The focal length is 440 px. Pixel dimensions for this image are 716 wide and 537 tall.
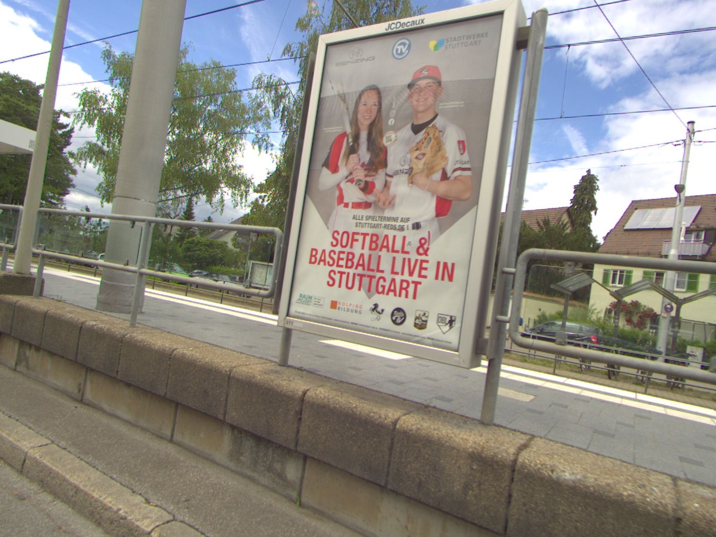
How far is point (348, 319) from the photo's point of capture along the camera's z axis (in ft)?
8.58

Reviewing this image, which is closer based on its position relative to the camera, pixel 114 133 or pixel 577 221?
pixel 114 133

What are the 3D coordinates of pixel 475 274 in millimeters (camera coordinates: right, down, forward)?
(604, 32, 2228)

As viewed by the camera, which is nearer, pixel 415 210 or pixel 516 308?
pixel 516 308

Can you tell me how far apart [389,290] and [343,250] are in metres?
0.40

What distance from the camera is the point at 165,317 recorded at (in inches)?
186

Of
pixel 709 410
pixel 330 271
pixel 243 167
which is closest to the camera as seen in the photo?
pixel 330 271

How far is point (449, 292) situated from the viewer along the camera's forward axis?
2337 millimetres

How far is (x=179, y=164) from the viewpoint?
27159 millimetres

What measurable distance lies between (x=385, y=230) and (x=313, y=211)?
57cm

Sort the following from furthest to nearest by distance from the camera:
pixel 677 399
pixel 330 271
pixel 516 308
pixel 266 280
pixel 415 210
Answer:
pixel 266 280 > pixel 677 399 > pixel 330 271 > pixel 415 210 > pixel 516 308

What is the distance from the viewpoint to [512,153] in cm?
226

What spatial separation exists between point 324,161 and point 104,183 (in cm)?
2527

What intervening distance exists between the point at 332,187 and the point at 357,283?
0.63 meters

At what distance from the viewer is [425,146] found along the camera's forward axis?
2.47 m

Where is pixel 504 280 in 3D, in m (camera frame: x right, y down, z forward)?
(0.74, 0.06, 2.19)

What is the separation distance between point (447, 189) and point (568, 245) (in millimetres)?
39037

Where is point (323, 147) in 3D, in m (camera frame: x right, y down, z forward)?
(-0.21, -0.75, 2.87)

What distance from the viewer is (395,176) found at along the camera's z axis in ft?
8.37

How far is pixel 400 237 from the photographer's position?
2495 millimetres

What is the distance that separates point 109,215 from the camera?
175 inches

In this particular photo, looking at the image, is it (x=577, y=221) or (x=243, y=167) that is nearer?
(x=243, y=167)

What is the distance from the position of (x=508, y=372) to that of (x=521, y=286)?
9.13 metres
